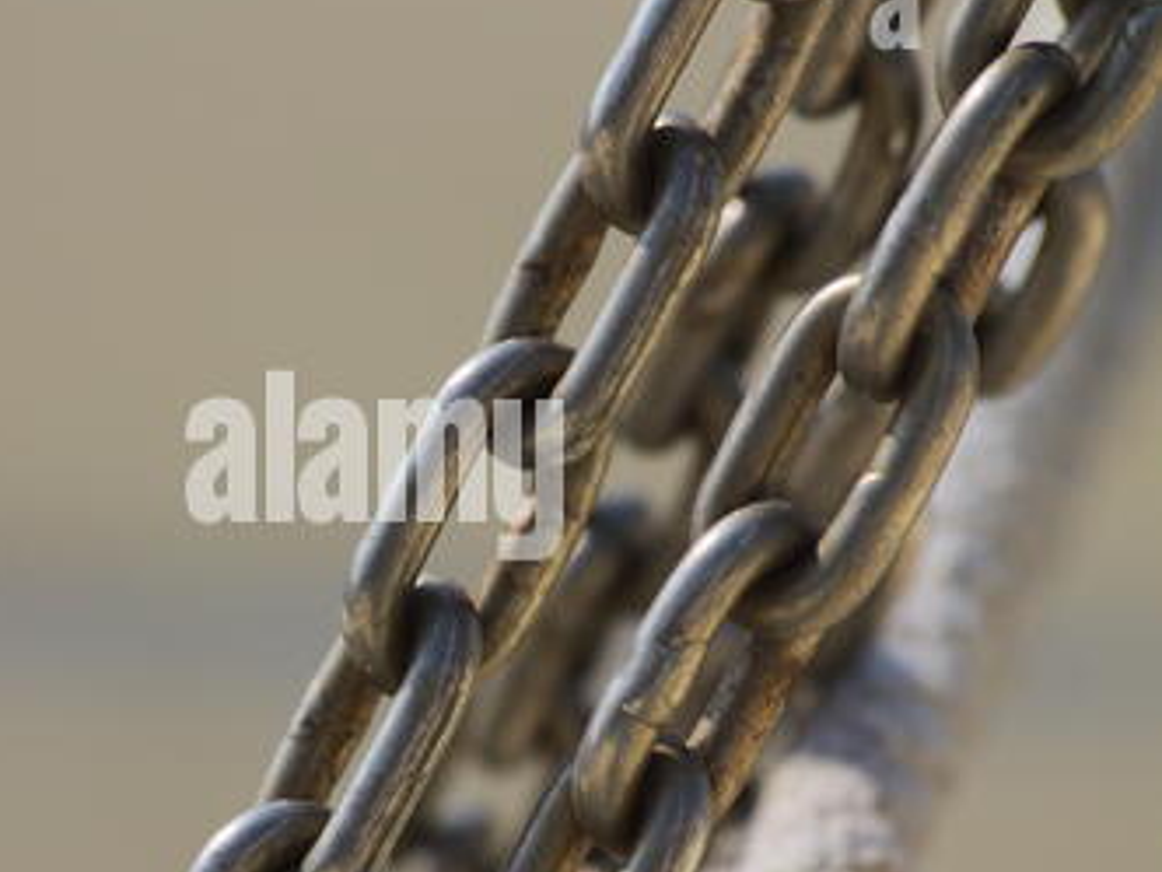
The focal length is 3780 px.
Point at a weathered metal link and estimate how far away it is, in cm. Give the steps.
Location: (943, 211)
Endpoints: (848, 379), (1037, 47)
Apparent size = √((1037 - 848)² + (379 - 47)²) = 382 px
Physical size ≈ 3.8 cm
Depth = focal length × physical size / apparent size = 3780 × 3.8 / 382 = 37.6 cm
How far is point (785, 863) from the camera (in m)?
0.452
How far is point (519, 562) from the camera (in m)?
0.385
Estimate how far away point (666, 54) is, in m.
0.371
